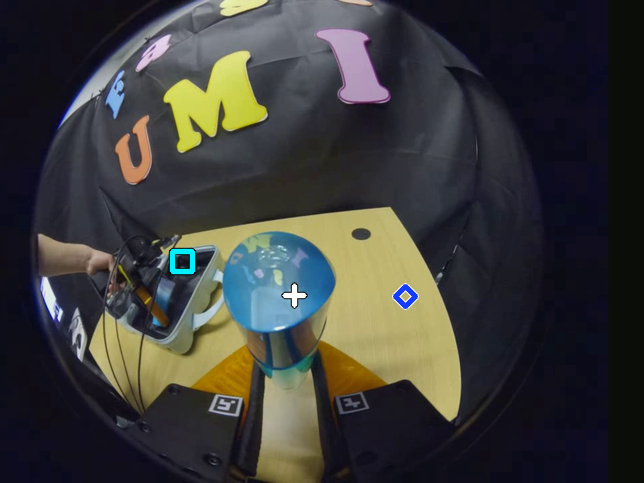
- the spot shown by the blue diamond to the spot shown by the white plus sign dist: 44.5 centimetres
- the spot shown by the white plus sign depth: 6.3 centimetres
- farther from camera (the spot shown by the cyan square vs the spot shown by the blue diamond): the spot shown by the cyan square
